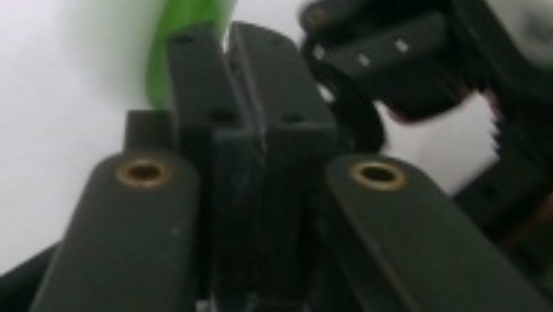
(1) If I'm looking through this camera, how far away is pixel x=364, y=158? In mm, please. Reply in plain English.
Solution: About 87 mm from the camera.
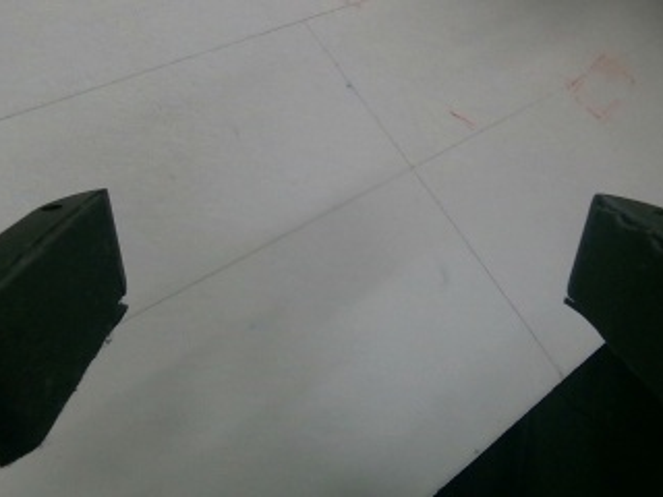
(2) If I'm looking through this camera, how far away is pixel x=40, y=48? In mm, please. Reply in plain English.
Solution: About 181 mm from the camera.
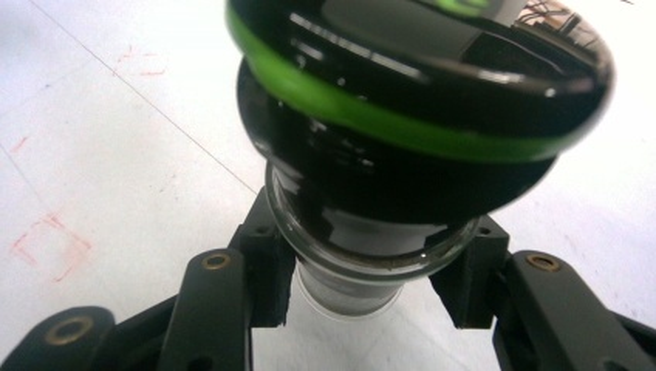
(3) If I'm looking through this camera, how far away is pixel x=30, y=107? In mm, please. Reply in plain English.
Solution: About 251 mm from the camera.
